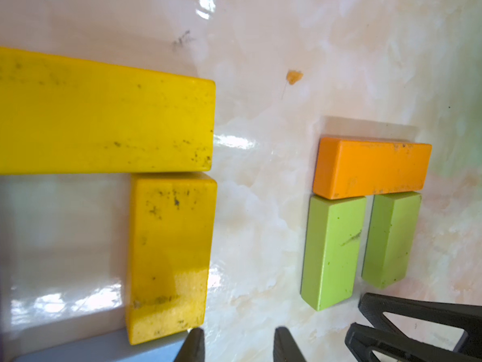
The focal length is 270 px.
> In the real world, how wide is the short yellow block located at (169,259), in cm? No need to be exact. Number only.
3
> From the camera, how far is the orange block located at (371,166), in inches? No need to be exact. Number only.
6
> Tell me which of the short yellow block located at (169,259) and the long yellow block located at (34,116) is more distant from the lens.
short yellow block
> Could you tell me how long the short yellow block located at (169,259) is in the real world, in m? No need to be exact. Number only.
0.06
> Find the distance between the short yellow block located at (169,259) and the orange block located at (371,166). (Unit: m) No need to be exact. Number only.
0.11
